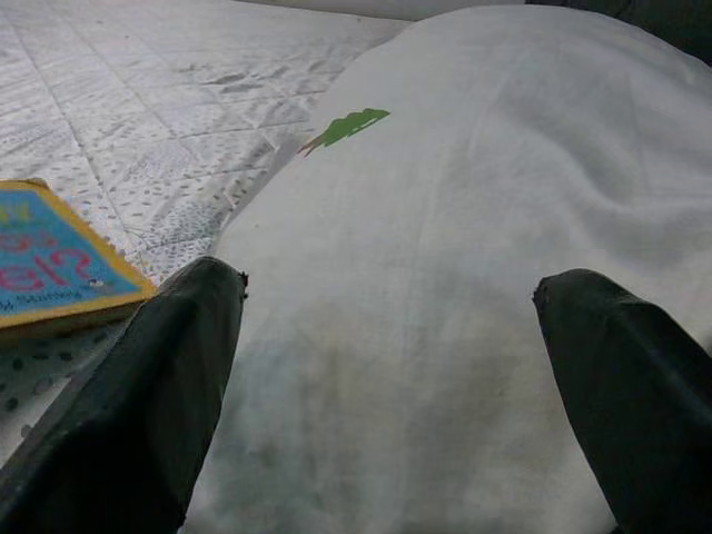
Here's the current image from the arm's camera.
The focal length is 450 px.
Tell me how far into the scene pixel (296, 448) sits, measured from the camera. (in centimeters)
16.9
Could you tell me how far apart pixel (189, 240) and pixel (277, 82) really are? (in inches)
17.6
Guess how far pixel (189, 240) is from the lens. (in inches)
15.0
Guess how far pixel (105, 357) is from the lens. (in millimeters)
66
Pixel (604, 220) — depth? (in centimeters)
14.9
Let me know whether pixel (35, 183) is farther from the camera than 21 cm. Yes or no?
Yes
